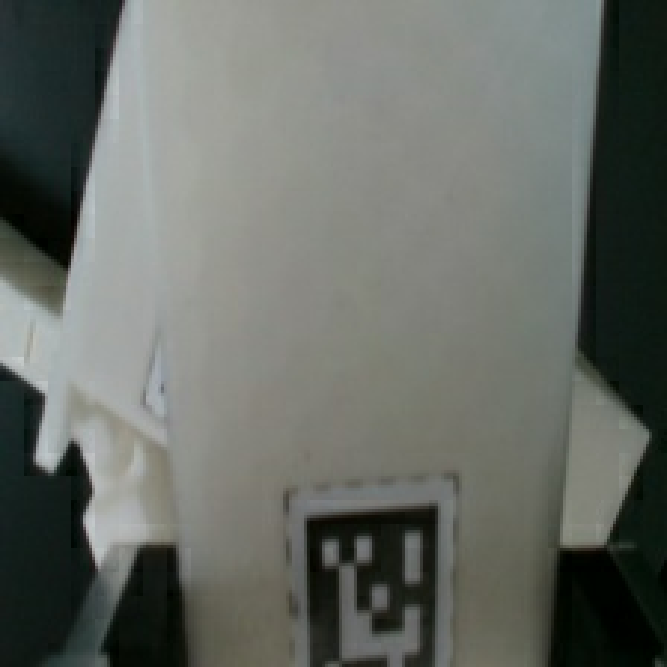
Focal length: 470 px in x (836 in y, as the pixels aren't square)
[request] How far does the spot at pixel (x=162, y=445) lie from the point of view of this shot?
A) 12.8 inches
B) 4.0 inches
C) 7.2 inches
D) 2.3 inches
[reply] B
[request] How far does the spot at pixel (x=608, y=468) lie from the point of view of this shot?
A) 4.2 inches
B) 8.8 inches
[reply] A
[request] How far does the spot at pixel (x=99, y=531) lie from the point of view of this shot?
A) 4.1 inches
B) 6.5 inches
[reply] A
